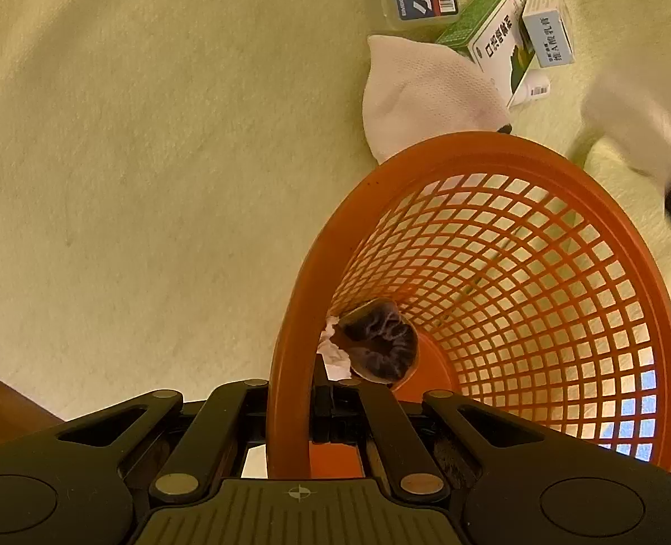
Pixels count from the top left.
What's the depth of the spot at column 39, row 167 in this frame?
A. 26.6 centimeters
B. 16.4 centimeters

B.

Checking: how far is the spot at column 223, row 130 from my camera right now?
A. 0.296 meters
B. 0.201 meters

B.

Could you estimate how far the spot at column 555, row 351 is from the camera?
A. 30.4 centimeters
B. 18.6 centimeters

B.

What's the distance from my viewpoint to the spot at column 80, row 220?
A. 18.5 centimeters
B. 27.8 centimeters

A.

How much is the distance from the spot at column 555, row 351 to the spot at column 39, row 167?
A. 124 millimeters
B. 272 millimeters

B.

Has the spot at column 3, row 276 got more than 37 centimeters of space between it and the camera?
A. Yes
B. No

B.

